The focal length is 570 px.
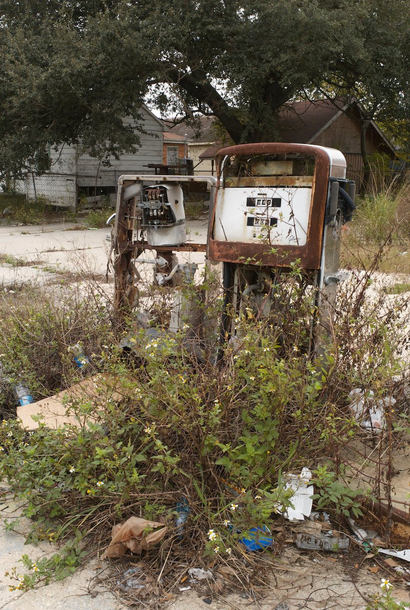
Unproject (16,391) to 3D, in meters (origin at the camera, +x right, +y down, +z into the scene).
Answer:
(-1.39, 0.64, 4.18)

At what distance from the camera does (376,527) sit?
281 centimetres

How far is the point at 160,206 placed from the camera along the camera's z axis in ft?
14.5

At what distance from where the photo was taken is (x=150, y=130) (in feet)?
82.6

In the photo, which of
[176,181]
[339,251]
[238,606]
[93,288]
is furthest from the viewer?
[93,288]

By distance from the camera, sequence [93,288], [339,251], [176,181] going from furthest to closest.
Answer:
[93,288] → [176,181] → [339,251]

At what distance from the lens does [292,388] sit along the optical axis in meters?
2.80

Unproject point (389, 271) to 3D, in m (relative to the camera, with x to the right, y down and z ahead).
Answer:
(2.88, -0.52, 8.85)

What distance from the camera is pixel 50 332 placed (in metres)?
4.43

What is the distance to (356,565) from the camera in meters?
2.68

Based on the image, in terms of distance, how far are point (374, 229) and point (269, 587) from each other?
354 inches

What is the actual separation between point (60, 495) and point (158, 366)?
821mm

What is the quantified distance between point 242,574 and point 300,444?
66cm

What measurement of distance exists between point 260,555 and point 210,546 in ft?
1.22

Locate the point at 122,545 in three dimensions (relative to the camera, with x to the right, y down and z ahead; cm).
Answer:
(-39, 114, 269)

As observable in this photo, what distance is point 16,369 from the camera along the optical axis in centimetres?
412

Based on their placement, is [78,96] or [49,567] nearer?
[49,567]

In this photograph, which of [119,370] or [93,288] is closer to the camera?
[119,370]

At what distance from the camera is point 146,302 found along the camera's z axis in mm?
4625

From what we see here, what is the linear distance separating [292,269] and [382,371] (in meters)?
0.88

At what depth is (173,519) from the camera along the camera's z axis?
9.12ft

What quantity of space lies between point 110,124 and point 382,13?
8679 mm
